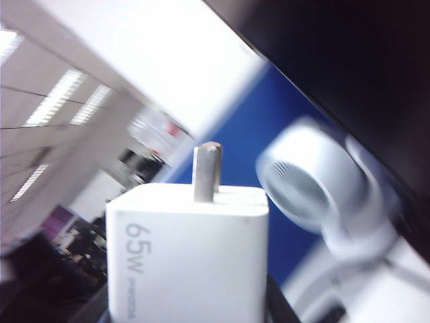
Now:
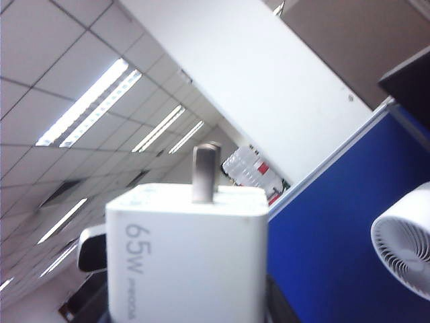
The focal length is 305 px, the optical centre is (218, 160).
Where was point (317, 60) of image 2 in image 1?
[213, 15]
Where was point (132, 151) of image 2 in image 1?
[28, 126]
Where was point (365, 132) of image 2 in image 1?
[249, 83]
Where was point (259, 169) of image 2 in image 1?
[169, 132]
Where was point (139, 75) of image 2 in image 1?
[20, 37]
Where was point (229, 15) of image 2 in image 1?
out of view
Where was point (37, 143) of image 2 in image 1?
out of view
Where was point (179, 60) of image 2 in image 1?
[63, 16]
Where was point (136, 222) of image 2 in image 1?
moved
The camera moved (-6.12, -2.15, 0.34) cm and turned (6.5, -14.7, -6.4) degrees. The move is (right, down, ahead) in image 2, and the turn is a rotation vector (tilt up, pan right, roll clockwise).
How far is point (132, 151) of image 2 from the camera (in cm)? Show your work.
Match in image 1: (28, 126)
Lens distortion: small
Without the rotation = (28, 126) rotated by (-6.5, 14.7, 6.4) degrees = (127, 148)
Disparity in x = 127 − 132 = -5 px, too small to triangulate
Depth by eye ≈ 391.0 cm
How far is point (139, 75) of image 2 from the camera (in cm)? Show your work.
Match in image 1: (20, 37)
Lens distortion: small
Without the rotation = (20, 37) rotated by (-6.5, 14.7, 6.4) degrees = (133, 73)
Disparity in x = 133 − 139 = -6 px, too small to triangulate
Depth by eye ≈ 272.4 cm
